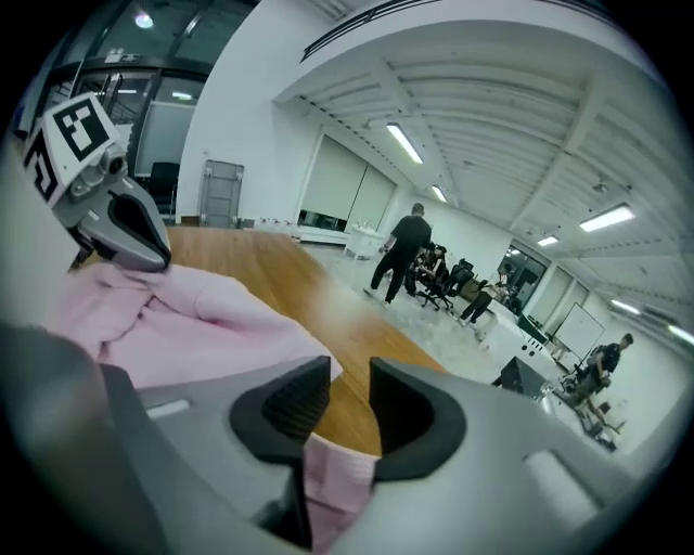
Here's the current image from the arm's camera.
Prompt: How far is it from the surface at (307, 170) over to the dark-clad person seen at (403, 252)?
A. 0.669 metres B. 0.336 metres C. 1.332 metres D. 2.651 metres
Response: D

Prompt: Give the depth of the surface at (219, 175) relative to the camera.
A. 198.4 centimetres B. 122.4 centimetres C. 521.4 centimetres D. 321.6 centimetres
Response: A

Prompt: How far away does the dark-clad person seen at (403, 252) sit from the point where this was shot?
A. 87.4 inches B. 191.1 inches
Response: A

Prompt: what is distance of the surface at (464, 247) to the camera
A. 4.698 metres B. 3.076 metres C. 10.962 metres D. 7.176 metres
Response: A

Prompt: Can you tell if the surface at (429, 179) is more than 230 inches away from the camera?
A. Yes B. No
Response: B

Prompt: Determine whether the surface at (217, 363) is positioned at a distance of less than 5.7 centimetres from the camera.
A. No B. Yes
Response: A

